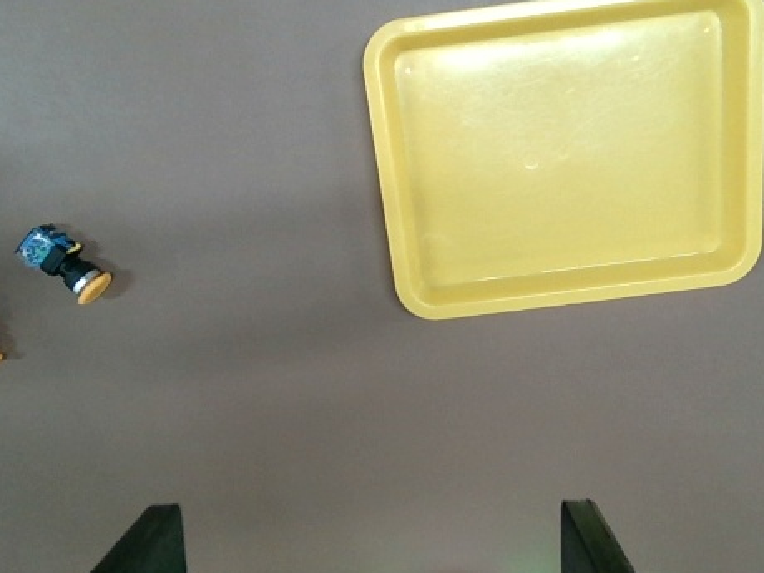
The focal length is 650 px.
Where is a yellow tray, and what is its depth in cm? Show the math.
Pixel: (568, 143)
Edge pixels: (380, 177), (762, 123)
Size in the image = sqrt((762 - 380)**2 + (177 - 123)**2) = 386 px
Real size ~ 32.9 cm
Depth = focal length * real size / size in the image = 650 * 32.9 / 386 = 55.4 cm
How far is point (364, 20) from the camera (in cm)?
55.0
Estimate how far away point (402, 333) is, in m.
0.630
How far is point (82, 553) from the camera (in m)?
0.708
